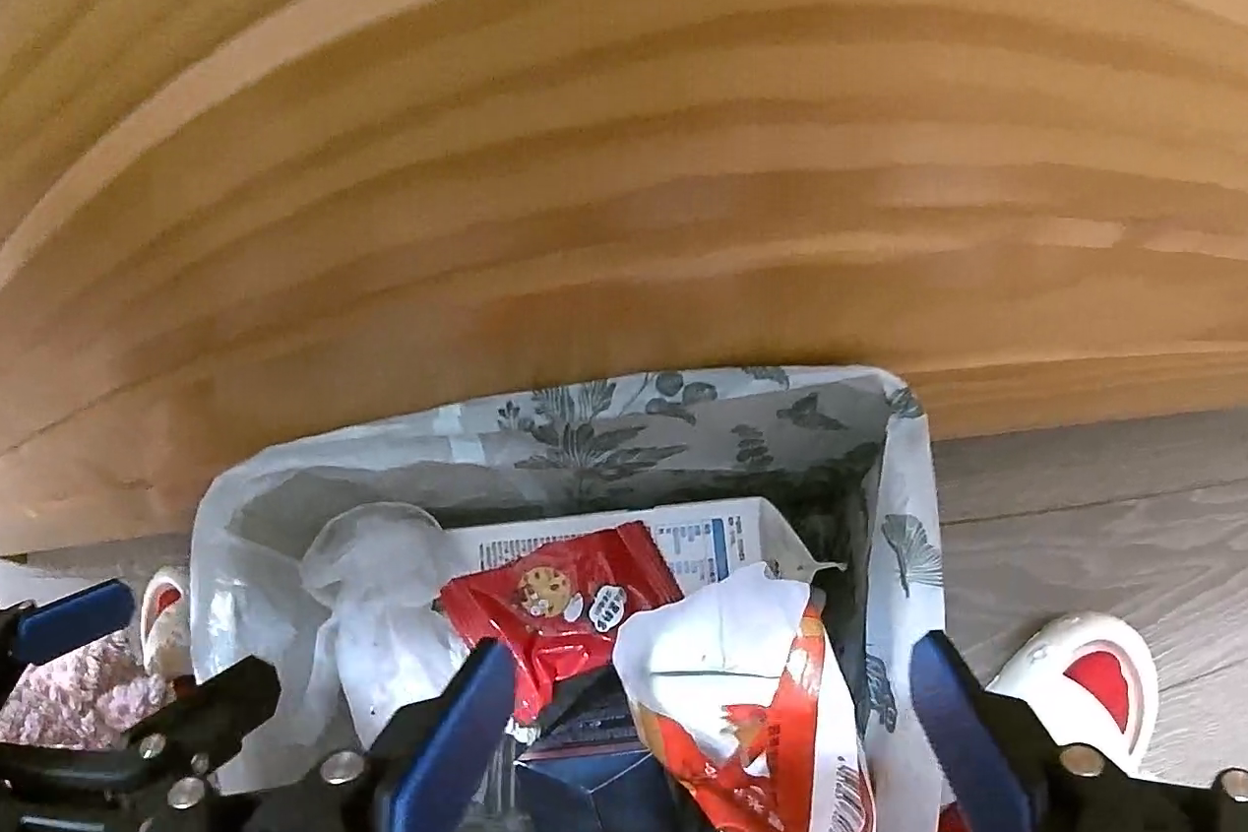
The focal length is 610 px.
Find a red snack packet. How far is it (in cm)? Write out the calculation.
Location: (557, 607)
Edge pixels: (533, 552), (608, 661)
Apparent size = √((608 − 533)² + (661 − 552)²) = 132 px
True size ≈ 5.8 cm
Distance = focal length × true size ÷ apparent size = 610 × 5.8 ÷ 132 = 26.8 cm
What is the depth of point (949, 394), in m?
0.241
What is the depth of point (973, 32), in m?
0.073
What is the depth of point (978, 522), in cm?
36.7
